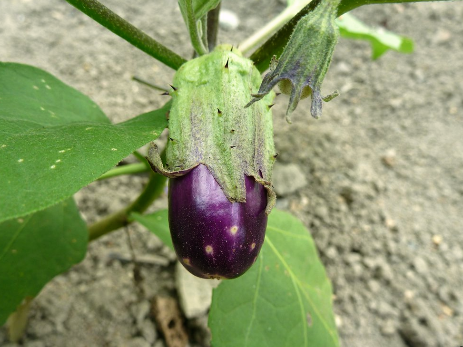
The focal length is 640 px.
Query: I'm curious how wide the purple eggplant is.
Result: about 4.2 cm
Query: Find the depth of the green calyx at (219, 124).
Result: about 23.8 cm
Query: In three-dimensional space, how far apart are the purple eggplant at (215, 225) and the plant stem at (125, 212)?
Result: about 12.8 cm
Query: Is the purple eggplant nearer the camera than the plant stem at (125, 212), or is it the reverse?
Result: the purple eggplant
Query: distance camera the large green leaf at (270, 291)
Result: about 32.0 cm
